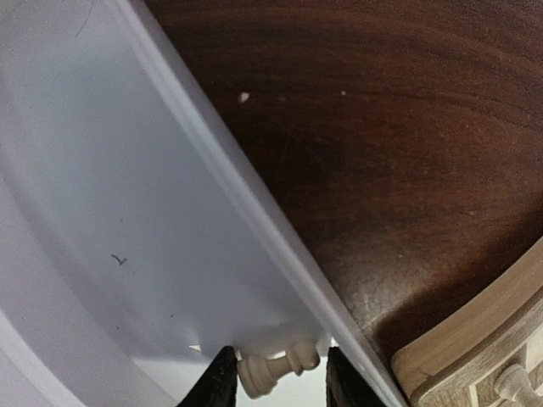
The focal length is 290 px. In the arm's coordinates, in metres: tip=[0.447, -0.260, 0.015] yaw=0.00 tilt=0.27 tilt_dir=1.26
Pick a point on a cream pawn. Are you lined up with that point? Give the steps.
Cream pawn: at (270, 371)
Where the gripper would land: (282, 359)
Gap right in the image ≈ -0.005 m
Gap up in the image ≈ -0.004 m
Image right, in the arm's axes = (cos(yaw), sin(yaw)) = (cos(0.00), sin(0.00)) = (1.000, 0.000)
Image up, in the arm's axes = (-sin(yaw), cos(yaw)) = (0.000, 1.000)
Move = gap right × image right + gap up × image up = -0.005 × (1.000, 0.000) + (-0.004) × (0.000, 1.000) = (-0.005, -0.004) m
Goal = tip + move = (0.447, -0.260) + (-0.005, -0.004) = (0.442, -0.264) m
Length of the move = √((-0.005)² + (-0.004)²) = 0.006 m
Lined up (within 0.02 m)? 0.006 < 0.02, so yes
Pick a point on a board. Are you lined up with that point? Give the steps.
Board: at (475, 339)
Where the gripper would land: (282, 359)
Gap right in the image ≈ 0.074 m
Gap up in the image ≈ 0.004 m
Image right, in the arm's axes = (cos(yaw), sin(yaw)) = (cos(0.00), sin(0.00)) = (1.000, 0.000)
Image up, in the arm's axes = (-sin(yaw), cos(yaw)) = (0.000, 1.000)
Move = gap right × image right + gap up × image up = 0.074 × (1.000, 0.000) + 0.004 × (0.000, 1.000) = (0.074, 0.004) m
Goal = tip + move = (0.447, -0.260) + (0.074, 0.004) = (0.521, -0.256) m
Length of the move = √(0.074² + 0.004²) = 0.074 m
Lined up (within 0.02 m)? 0.074 ≥ 0.02, so no
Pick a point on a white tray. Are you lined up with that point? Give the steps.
White tray: at (127, 212)
Where the gripper would land: (282, 359)
Gap right in the image ≈ -0.049 m
Gap up in the image ≈ 0.054 m
Image right, in the arm's axes = (cos(yaw), sin(yaw)) = (cos(0.00), sin(0.00)) = (1.000, 0.000)
Image up, in the arm's axes = (-sin(yaw), cos(yaw)) = (0.000, 1.000)
Move = gap right × image right + gap up × image up = -0.049 × (1.000, 0.000) + 0.054 × (0.000, 1.000) = (-0.049, 0.054) m
Goal = tip + move = (0.447, -0.260) + (-0.049, 0.054) = (0.398, -0.206) m
Length of the move = √((-0.049)² + 0.054²) = 0.073 m
Lined up (within 0.02 m)? 0.073 ≥ 0.02, so no
